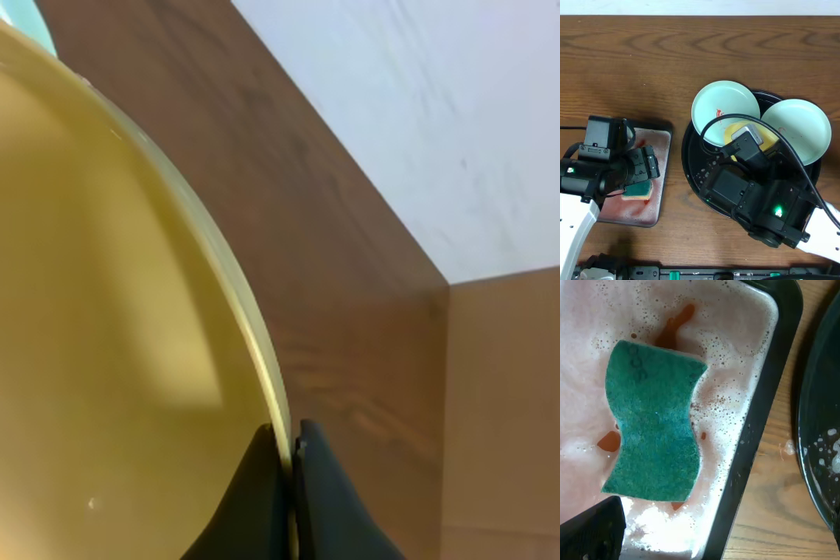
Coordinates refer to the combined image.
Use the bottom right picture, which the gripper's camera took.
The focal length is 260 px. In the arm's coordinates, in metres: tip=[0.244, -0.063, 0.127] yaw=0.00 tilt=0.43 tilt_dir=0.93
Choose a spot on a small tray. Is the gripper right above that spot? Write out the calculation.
Small tray: at (752, 422)
Going straight down, the gripper lands at: (691, 450)
Error right in the picture ≈ 0.058 m
Error up in the picture ≈ 0.017 m
Picture right, in the arm's axes = (cos(yaw), sin(yaw)) = (cos(0.00), sin(0.00)) = (1.000, 0.000)
Picture up, in the arm's axes = (-sin(yaw), cos(yaw)) = (0.000, 1.000)
Move = error right × picture right + error up × picture up = 0.058 × (1.000, 0.000) + 0.017 × (0.000, 1.000) = (0.058, 0.017) m
Target = tip + move = (0.244, -0.063) + (0.058, 0.017) = (0.302, -0.046) m
Length of the move = √(0.058² + 0.017²) = 0.060 m
Lined up (within 0.02 m)? 0.060 ≥ 0.02, so no
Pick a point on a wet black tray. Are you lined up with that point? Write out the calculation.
Wet black tray: at (809, 449)
Going straight down, the gripper lands at: (691, 450)
Error right in the picture ≈ 0.119 m
Error up in the picture ≈ -0.011 m
Picture right, in the arm's axes = (cos(yaw), sin(yaw)) = (cos(0.00), sin(0.00)) = (1.000, 0.000)
Picture up, in the arm's axes = (-sin(yaw), cos(yaw)) = (0.000, 1.000)
Move = error right × picture right + error up × picture up = 0.119 × (1.000, 0.000) + (-0.011) × (0.000, 1.000) = (0.119, -0.011) m
Target = tip + move = (0.244, -0.063) + (0.119, -0.011) = (0.363, -0.074) m
Length of the move = √(0.119² + (-0.011)²) = 0.120 m
Lined up (within 0.02 m)? 0.120 ≥ 0.02, so no
